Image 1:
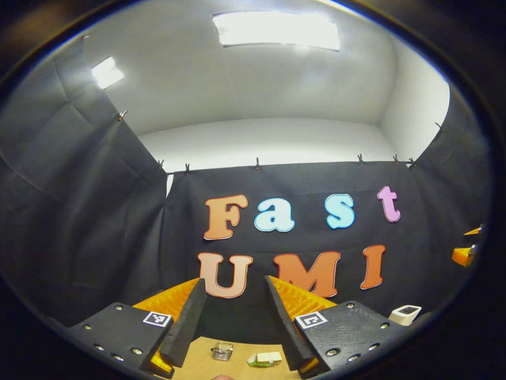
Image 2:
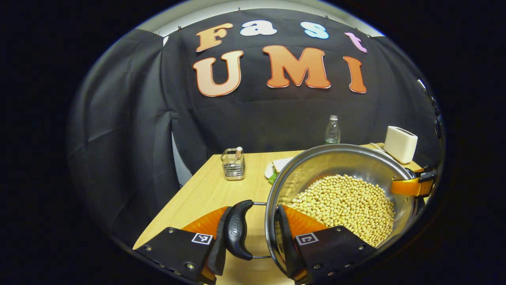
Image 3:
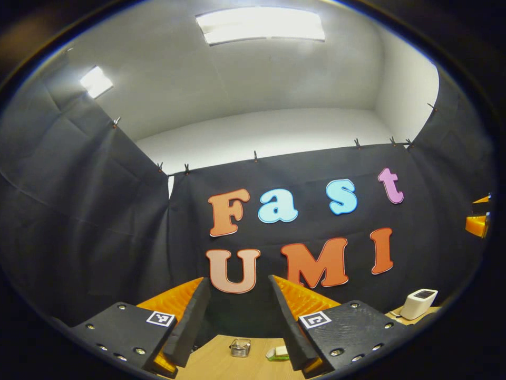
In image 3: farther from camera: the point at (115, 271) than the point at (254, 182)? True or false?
false
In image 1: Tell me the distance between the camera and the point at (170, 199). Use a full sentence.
The range from the camera to the point at (170, 199) is 1158 millimeters.
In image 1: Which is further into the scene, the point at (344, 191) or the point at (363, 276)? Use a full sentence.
Of the point at (344, 191) and the point at (363, 276), the one sitting further away is the point at (344, 191).
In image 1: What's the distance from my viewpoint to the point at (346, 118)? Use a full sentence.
Measured from the camera, the point at (346, 118) is 1990 millimeters away.
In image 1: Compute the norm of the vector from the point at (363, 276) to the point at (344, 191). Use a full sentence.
Going straight from the point at (363, 276) to the point at (344, 191) covers 630 millimeters.
